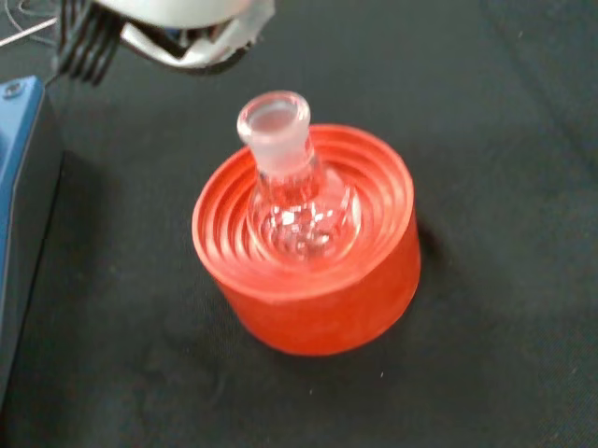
Input: is the round-bottom flask near (300, 201) further away than 40 centimeters from cam
Output: nope
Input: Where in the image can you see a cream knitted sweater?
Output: no cream knitted sweater visible
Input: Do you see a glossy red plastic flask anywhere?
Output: nope
Input: How far is the surface at (123, 332) from where the picture was taken? Roughly is fine.
Output: ~28 centimeters
